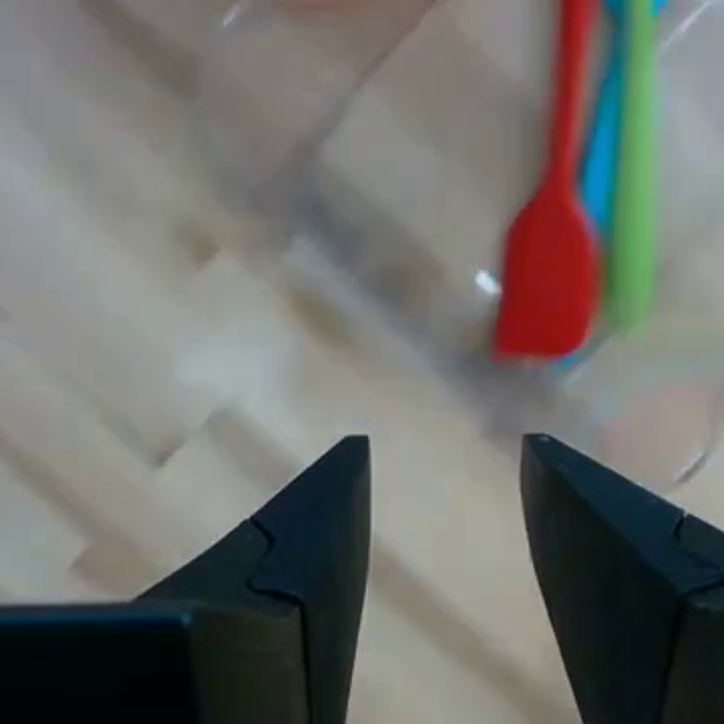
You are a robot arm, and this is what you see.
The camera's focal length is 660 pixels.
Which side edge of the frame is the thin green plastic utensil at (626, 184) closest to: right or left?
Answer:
right
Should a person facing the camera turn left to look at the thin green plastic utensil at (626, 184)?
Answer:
yes
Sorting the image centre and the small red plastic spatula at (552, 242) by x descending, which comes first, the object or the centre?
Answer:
the object
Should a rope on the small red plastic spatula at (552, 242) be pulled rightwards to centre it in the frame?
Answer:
no
